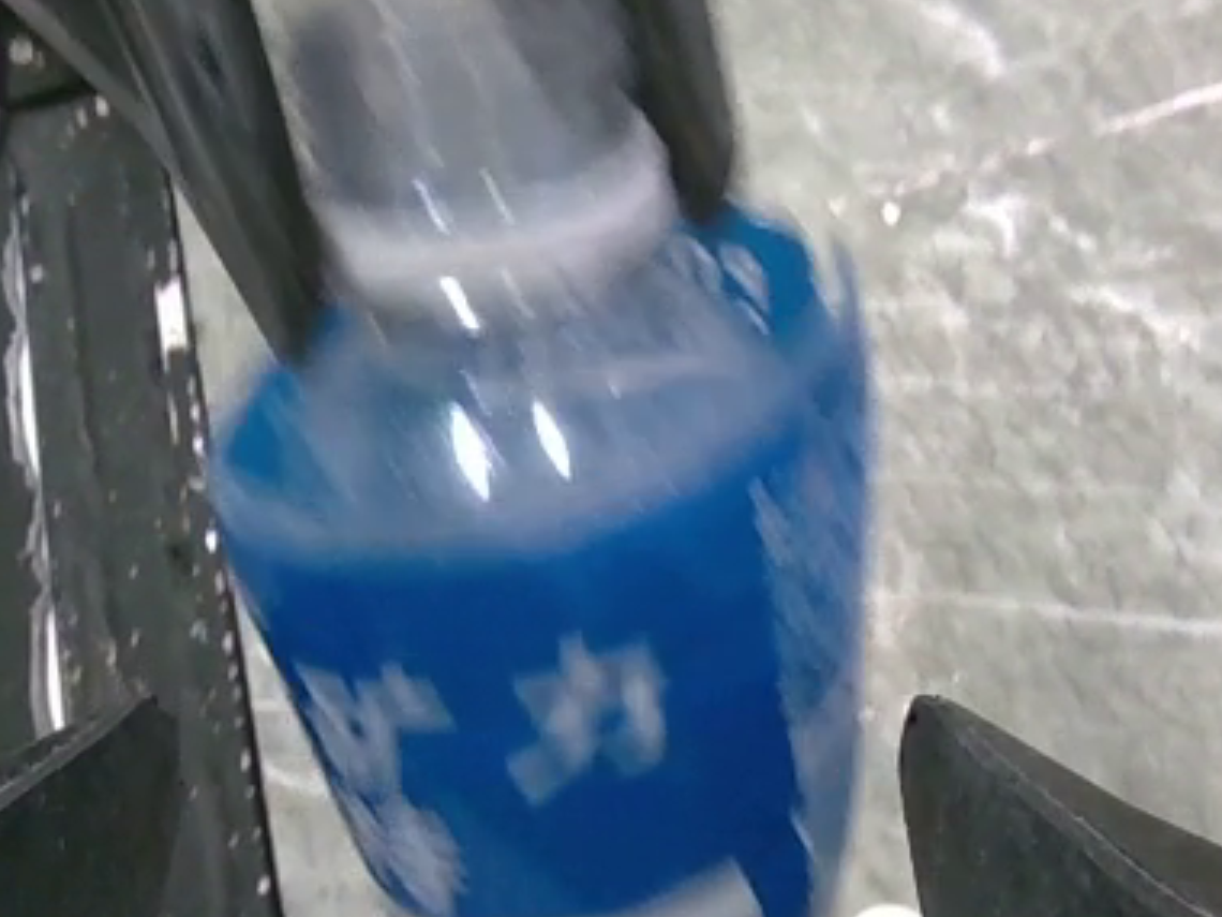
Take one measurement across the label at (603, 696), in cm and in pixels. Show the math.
True span ≈ 5.4 cm
Edges: (365, 853), (862, 526)
Apparent span = √((862 - 365)² + (853 - 526)²) = 595 px
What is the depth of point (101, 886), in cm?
12.5
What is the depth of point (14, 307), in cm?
48.5
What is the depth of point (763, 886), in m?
0.119
